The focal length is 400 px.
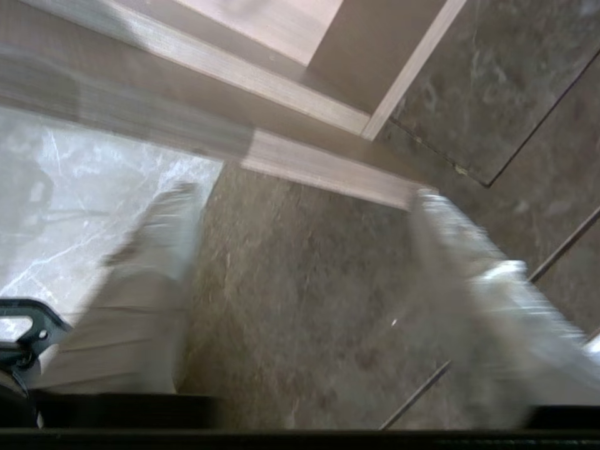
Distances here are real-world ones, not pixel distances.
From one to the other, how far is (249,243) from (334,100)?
38.7 centimetres

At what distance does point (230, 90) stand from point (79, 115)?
111 millimetres

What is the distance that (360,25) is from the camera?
0.384 m

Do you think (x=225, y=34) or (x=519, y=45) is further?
(x=519, y=45)

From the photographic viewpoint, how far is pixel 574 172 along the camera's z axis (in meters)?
0.340

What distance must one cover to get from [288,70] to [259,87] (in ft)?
0.201

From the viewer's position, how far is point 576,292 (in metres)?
0.328

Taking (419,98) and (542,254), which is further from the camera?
(419,98)

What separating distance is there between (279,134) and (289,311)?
384 mm

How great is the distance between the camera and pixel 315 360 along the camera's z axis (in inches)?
20.76

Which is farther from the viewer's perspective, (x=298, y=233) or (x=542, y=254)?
(x=298, y=233)

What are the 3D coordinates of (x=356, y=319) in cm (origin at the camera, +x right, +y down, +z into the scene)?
(6.6, 11.2, 48.5)

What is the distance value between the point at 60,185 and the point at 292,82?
1.682ft

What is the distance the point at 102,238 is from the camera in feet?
2.416

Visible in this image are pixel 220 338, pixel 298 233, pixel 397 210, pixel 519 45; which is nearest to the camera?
pixel 519 45

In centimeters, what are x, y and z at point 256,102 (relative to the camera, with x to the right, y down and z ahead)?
(-2.9, -8.1, 26.4)

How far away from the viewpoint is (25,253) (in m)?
0.676

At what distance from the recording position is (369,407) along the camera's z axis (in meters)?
0.456

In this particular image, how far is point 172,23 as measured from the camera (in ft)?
0.833

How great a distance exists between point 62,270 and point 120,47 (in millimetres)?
661

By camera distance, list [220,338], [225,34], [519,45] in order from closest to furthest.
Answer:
1. [225,34]
2. [519,45]
3. [220,338]

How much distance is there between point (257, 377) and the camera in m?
0.610

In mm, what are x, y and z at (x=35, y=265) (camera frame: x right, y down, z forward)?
(-485, 74, 699)
